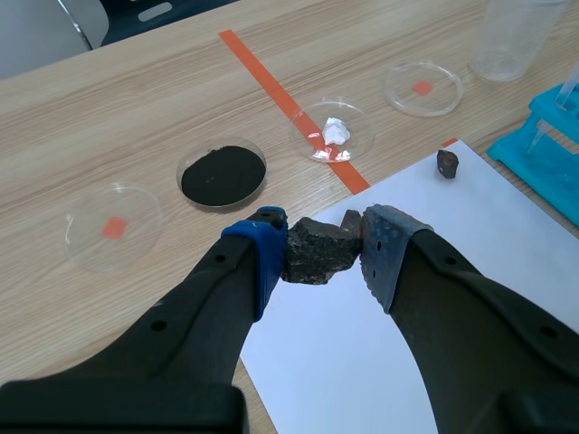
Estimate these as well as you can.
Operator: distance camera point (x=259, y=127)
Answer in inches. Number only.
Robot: 15.4
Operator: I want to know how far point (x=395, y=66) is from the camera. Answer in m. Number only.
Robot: 0.441
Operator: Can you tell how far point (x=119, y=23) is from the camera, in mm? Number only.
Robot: 1033
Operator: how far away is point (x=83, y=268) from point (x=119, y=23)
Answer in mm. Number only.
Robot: 1013
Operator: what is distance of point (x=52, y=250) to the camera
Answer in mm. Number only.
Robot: 320
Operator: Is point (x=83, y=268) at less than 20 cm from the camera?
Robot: Nope.
